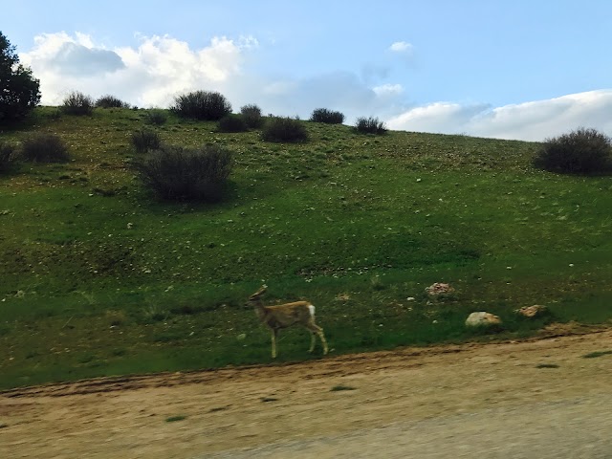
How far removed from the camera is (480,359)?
11.6m

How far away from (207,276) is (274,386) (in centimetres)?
947

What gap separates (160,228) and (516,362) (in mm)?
16775

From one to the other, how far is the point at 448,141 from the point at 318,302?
33.3 metres

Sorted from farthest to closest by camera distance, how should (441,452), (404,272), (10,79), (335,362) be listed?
(10,79) → (404,272) → (335,362) → (441,452)

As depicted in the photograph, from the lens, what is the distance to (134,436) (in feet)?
26.2

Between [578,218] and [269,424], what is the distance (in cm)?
2113

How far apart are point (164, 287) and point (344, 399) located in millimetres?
11006

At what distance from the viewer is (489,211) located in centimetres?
2553

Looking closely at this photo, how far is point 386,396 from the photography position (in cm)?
923

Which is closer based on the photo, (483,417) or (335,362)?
(483,417)

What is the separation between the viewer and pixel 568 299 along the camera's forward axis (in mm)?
15953

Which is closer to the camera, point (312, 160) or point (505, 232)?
point (505, 232)

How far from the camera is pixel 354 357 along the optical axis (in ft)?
40.7

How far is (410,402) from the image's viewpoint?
28.6 feet

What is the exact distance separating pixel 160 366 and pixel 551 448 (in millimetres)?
8772

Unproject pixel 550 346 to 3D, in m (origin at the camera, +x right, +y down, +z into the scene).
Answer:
(5.48, 2.63, 12.21)

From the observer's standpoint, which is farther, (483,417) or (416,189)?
(416,189)

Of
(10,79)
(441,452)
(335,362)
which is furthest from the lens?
(10,79)

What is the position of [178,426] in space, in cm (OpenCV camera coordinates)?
(-195, 301, 830)

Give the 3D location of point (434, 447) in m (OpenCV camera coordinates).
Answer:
(1.53, 2.60, 6.50)

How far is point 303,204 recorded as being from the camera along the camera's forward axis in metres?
26.7

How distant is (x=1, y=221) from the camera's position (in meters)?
23.4
